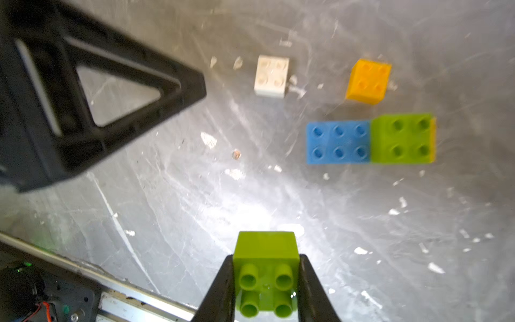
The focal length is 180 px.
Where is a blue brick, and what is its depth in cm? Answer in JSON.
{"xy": [338, 141], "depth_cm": 14.1}
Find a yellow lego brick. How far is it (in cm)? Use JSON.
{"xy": [371, 73], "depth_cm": 17.0}
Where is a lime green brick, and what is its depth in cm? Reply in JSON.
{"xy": [401, 133], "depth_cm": 12.5}
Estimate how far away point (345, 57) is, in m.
0.193
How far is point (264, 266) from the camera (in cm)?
8.0
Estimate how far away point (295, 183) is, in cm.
20.2
